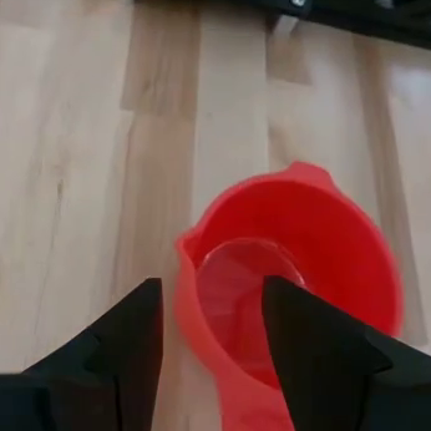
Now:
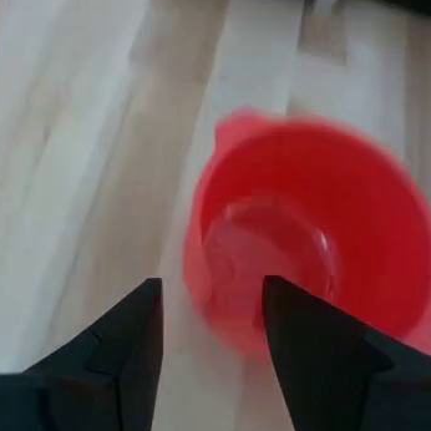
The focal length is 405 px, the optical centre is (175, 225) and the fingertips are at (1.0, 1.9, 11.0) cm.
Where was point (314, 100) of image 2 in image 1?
[289, 123]
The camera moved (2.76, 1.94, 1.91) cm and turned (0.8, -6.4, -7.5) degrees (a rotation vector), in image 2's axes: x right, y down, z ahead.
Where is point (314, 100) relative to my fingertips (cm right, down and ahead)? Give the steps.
Match in image 1: (289, 123)
Lens distortion: small
Corrected for the turn = (289, 123) rotated by (-0.8, 6.4, 7.5) degrees = (352, 144)
Disparity in y = 144 - 100 = 44 px
Pixels from centre = 144 - 225 = -81 px
Depth = (focal length × move down - pixels from centre × move ahead) / disparity = (405 × 1.94 - (-81) × 1.91) / 44 = (785.7 - (-154.71)) / 44 = 940.41 / 44 = 21.4 cm
Right of the camera = (x - centre x) × depth / focal length = (314 - 175) × 21.4 / 405 = 7.3 cm
Down from the camera = (y - centre y) × depth / focal length = (100 - 225) × 21.4 / 405 = -6.6 cm
Offset = (right, down, depth) - fingertips = (7.3, -6.6, 21.4) - (1.0, 1.9, 11.0) = (6.3, -8.5, 10.4) cm
If I closed now, would that point be between the fingertips? no
